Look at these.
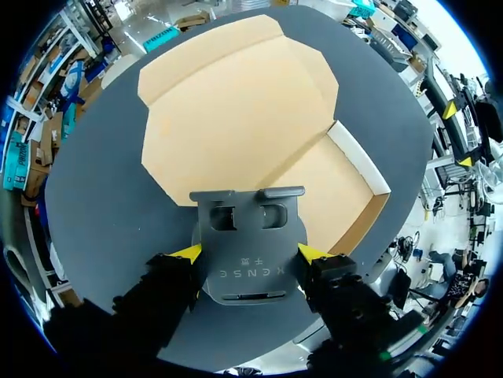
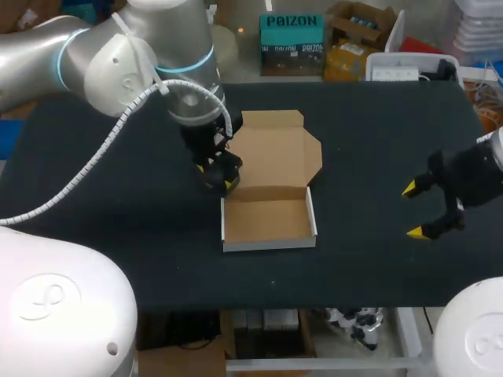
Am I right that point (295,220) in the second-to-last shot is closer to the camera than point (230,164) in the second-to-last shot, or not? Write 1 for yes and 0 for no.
1
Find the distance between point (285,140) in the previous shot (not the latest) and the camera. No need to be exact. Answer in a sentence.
The camera is separated from point (285,140) in the previous shot (not the latest) by 18 cm.
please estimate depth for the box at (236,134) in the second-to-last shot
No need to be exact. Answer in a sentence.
The estimated depth of the box at (236,134) in the second-to-last shot from the camera is 16 cm.
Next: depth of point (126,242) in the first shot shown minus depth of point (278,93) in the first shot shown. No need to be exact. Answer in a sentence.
Depth-wise, point (126,242) in the first shot shown exceeds point (278,93) in the first shot shown by 4 cm.
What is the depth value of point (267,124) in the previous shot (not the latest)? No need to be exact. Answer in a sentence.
From where the picture was taken, point (267,124) in the previous shot (not the latest) is about 17 cm away.
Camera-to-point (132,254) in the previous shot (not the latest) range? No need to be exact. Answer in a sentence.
Point (132,254) in the previous shot (not the latest) sits 20 cm from the camera.
